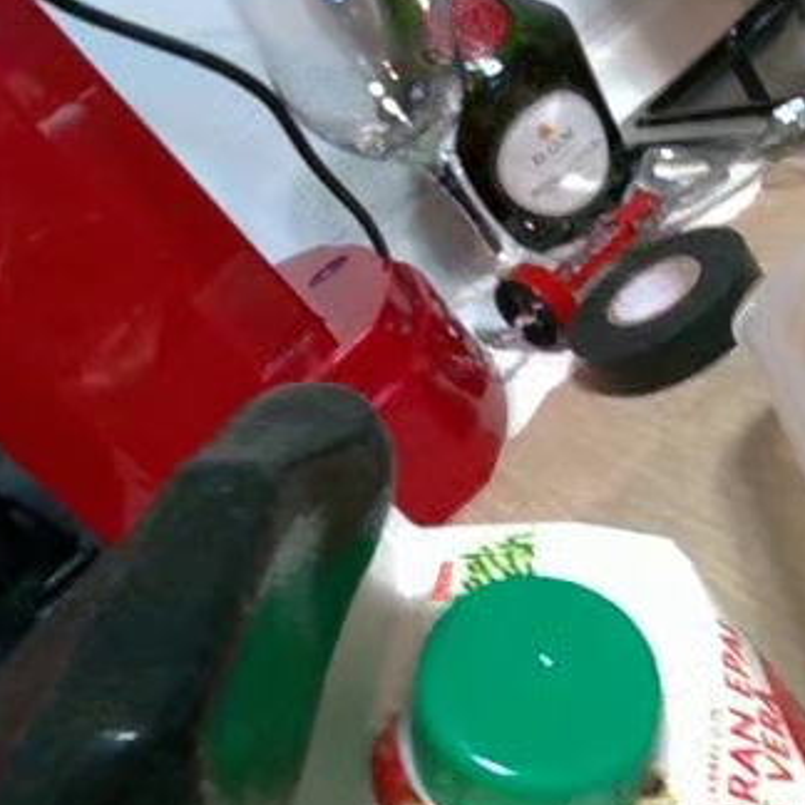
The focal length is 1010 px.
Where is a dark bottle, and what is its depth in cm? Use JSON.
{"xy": [508, 68], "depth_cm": 44.7}
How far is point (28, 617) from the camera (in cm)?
38.9
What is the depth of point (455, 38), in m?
0.43
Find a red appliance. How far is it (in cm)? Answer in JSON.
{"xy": [38, 247], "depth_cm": 28.3}
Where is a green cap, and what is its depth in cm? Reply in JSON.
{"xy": [540, 704], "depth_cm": 10.0}
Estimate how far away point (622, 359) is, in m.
0.33
